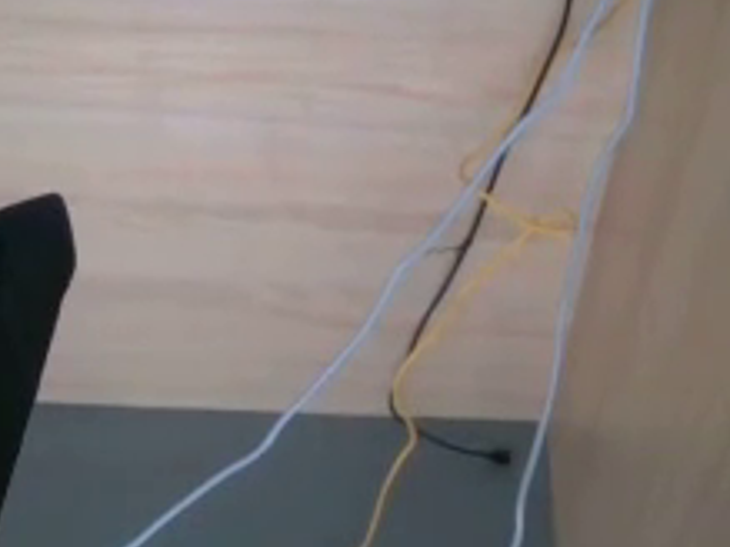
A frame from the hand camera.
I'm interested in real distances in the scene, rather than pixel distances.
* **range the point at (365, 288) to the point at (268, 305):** 101 mm
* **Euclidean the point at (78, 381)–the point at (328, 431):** 277 mm
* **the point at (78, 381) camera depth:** 1246 mm
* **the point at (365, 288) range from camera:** 1107 mm
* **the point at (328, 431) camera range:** 1234 mm
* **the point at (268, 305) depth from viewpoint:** 1134 mm
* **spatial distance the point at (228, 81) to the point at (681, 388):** 446 mm
